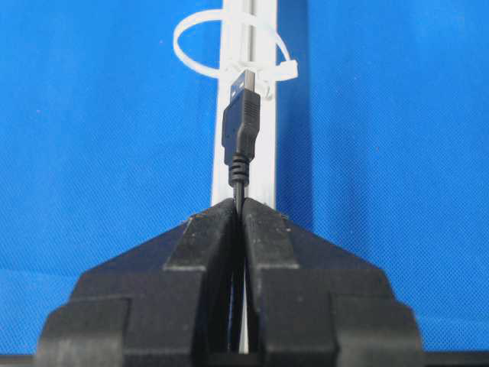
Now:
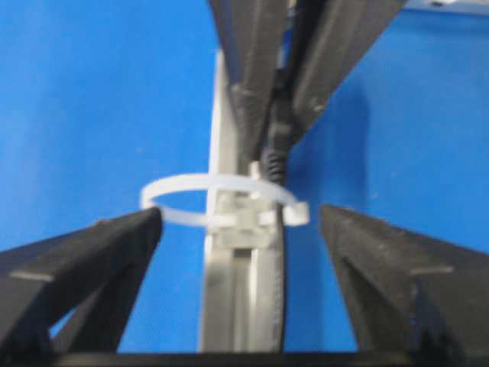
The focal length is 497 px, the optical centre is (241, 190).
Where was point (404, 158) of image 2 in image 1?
[380, 52]
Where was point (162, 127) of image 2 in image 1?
hidden
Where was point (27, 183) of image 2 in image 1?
[72, 67]
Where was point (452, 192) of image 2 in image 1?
[419, 77]
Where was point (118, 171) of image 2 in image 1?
[145, 59]
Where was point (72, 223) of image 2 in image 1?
[109, 96]
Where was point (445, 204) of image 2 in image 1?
[412, 86]
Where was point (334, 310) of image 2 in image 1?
[321, 161]
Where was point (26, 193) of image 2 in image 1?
[71, 74]
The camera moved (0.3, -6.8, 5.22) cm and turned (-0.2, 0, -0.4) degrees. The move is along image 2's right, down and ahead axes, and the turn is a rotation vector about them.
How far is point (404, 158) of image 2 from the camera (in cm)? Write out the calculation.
Match in image 1: (380, 52)
Lens distortion: small
Corrected for the turn = (380, 52) rotated by (0.2, 0, 0.4) degrees = (381, 51)
Shift in y = 51 - 158 = -107 px
Pixels from centre = 51 - 190 = -139 px
Depth = (focal length * move down - pixels from centre * move ahead) / shift = (497 * (-6.8) - (-139) * 5.22) / (-107) = (-3379.6 - (-725.58)) / (-107) = -2654.02 / (-107) = 24.8 cm
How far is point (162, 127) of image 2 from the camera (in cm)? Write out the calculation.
Match in image 1: hidden, so can't triangulate
Depth by eye ~ 24.4 cm
